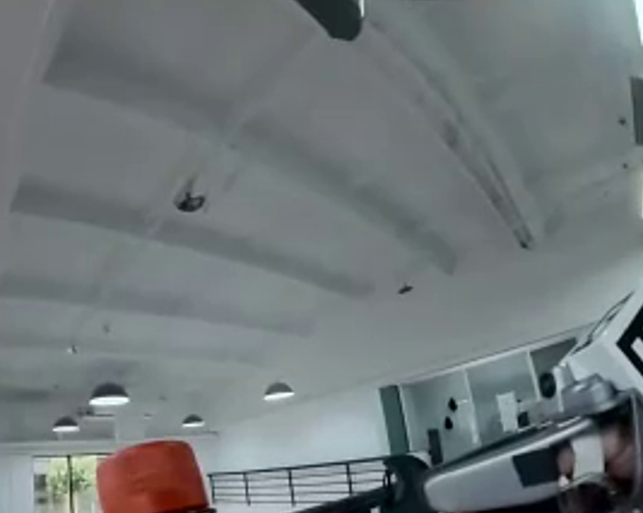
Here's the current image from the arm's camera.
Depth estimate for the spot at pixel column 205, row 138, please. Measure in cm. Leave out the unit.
278
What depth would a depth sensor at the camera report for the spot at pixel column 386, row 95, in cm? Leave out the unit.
310
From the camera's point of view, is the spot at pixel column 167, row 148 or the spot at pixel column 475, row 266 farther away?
spot at pixel column 475, row 266
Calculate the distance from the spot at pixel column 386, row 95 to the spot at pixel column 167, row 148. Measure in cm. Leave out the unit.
178
